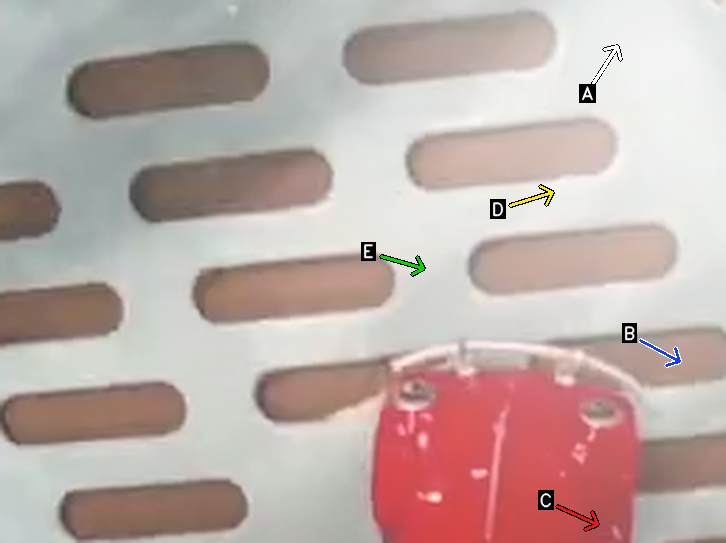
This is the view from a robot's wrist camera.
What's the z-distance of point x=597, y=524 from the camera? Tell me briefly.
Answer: The z-distance from the camera to point x=597, y=524 is 0.168 m.
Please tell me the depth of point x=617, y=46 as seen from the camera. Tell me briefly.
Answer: Point x=617, y=46 has a depth from the camera of 0.195 m.
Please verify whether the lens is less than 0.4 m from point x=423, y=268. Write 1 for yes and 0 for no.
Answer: 1
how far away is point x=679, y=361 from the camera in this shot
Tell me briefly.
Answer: Relative to the camera, point x=679, y=361 sits at a depth of 0.193 m.
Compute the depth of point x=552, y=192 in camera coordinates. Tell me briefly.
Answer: Seen from the camera, point x=552, y=192 lies at a depth of 0.198 m.
